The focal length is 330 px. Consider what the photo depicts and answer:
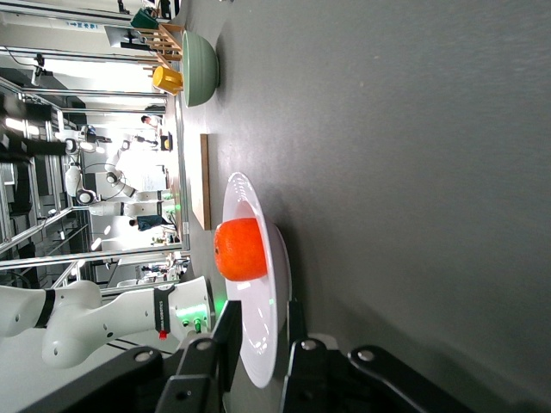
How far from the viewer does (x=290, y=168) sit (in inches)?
11.90

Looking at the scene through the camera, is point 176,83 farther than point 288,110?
Yes

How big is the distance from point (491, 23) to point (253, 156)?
31.7 centimetres

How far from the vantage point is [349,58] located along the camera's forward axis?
0.660 feet

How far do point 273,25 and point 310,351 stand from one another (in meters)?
0.308

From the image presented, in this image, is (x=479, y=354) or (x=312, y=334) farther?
(x=312, y=334)

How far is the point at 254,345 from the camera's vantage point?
0.353 meters

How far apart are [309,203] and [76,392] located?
20.1cm

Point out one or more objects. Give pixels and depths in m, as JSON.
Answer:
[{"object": "orange", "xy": [241, 250], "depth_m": 0.320}]

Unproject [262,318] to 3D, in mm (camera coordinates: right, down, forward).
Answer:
(-17, 120, 359)

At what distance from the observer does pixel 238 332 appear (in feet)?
0.522

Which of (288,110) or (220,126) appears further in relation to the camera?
(220,126)

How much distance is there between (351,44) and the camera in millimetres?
199

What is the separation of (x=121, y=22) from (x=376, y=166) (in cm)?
156.8

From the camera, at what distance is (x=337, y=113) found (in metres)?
0.219

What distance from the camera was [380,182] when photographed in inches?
7.14

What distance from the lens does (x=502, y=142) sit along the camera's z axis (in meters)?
0.116

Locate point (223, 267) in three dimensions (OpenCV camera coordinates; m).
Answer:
(-0.055, 0.059, 0.332)
